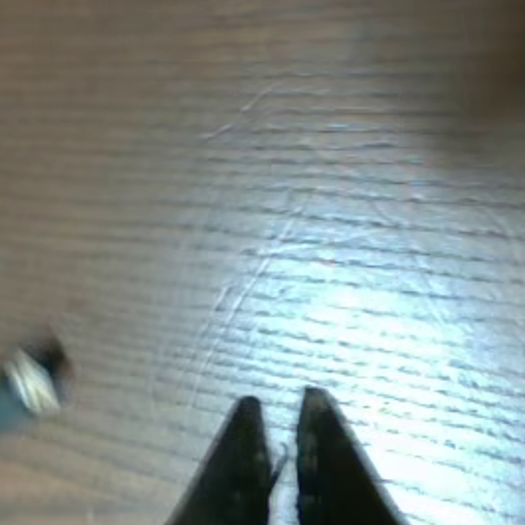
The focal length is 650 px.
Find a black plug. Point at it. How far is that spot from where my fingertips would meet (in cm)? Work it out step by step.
Where the fingertips would meet: at (264, 459), depth ≈ 9.5 cm
Black plug: at (22, 397), depth ≈ 19.8 cm
Forward = object depth - fingertip depth = 19.8 - 9.5 = 10.3 cm
Right of the fingertips ≈ -7.5 cm
Down from the fingertips ≈ 1.9 cm
Total distance = √(forward² + right² + down²) = √(10.3² + (-7.5)² + 1.9²) = 12.9 cm
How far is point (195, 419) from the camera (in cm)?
17.7
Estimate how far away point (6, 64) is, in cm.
16.6
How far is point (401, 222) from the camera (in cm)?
14.1
